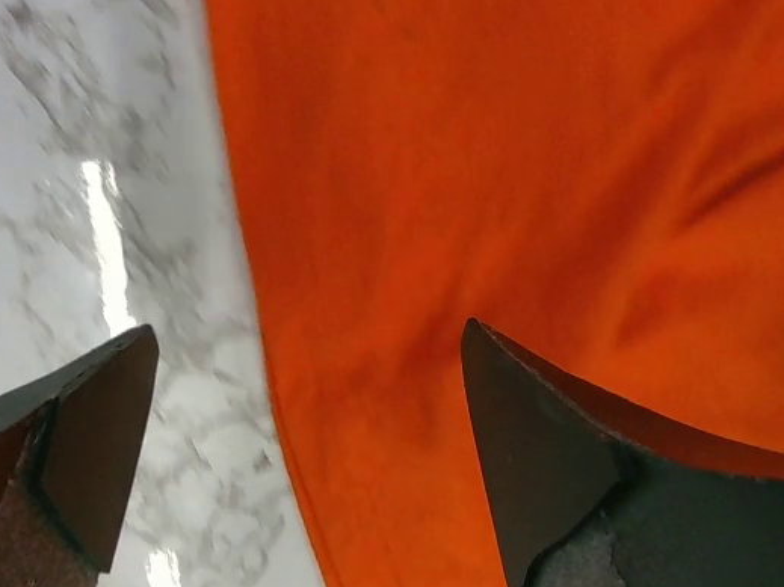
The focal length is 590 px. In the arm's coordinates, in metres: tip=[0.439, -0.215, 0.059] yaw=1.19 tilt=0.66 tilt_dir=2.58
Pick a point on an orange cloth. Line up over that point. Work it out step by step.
Orange cloth: pixel (506, 113)
Spot straight below the gripper: (288, 294)
Gap right in the image ≈ 0.068 m
Gap up in the image ≈ 0.056 m
Image right, in the arm's axes = (cos(yaw), sin(yaw)) = (cos(1.19), sin(1.19)) = (0.372, 0.928)
Image up, in the arm's axes = (-sin(yaw), cos(yaw)) = (-0.928, 0.372)
Move = gap right × image right + gap up × image up = 0.068 × (0.372, 0.928) + 0.056 × (-0.928, 0.372) = (-0.027, 0.084) m
New position = tip + move = (0.439, -0.215) + (-0.027, 0.084) = (0.412, -0.131) m
Distance to move = √((-0.027)² + 0.084²) = 0.088 m
Lined up already (within 0.02 m)? 0.088 ≥ 0.02, so no
